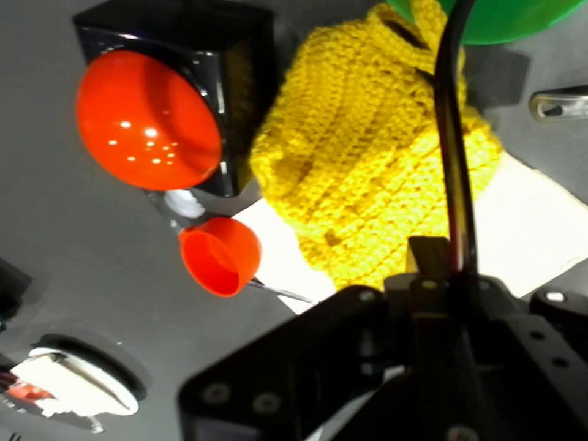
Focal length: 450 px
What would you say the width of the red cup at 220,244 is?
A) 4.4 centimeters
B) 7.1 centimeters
B
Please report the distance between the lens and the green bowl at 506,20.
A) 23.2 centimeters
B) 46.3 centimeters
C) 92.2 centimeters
A
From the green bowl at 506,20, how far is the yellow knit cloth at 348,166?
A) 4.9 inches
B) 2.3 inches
A
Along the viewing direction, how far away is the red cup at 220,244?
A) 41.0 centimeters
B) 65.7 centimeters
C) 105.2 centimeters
A
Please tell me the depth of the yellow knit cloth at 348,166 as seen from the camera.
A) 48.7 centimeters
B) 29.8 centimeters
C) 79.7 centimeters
B
